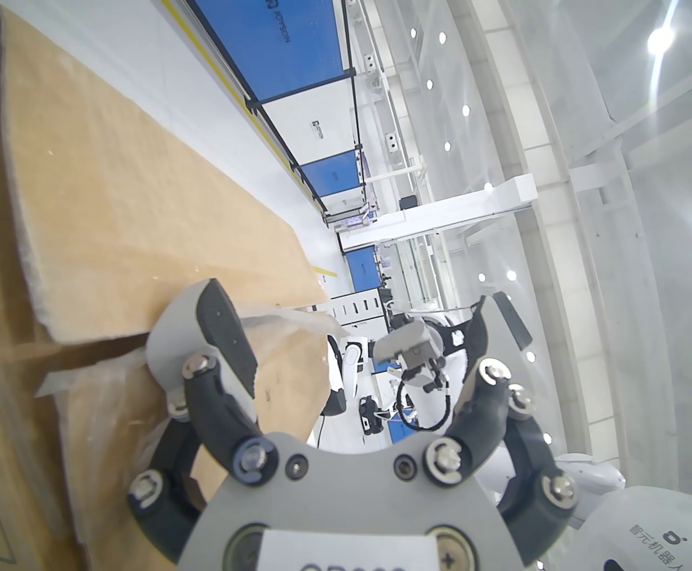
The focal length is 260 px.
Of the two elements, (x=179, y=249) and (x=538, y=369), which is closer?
(x=179, y=249)

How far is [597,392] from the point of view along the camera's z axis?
5.94 metres

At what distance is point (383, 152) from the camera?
7.33 meters

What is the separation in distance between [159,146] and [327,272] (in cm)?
462.0

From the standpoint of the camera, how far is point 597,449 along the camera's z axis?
584.3cm

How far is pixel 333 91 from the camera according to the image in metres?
2.60

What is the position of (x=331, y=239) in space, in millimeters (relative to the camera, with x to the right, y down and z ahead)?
(-490, -1090, 6144)

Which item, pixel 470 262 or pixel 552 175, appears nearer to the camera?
pixel 552 175

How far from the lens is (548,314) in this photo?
6.66 m

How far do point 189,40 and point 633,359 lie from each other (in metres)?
8.87

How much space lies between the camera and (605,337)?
5.90m

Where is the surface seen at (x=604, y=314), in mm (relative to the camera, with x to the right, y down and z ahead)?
(5933, 684, 5752)

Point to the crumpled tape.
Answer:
[292, 319]

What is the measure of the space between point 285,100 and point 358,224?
4.37m

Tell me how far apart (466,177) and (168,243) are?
28.966 ft

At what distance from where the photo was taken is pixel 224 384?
7.5 centimetres

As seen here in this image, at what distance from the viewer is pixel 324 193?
4.91 m

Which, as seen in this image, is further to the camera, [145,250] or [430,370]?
[430,370]
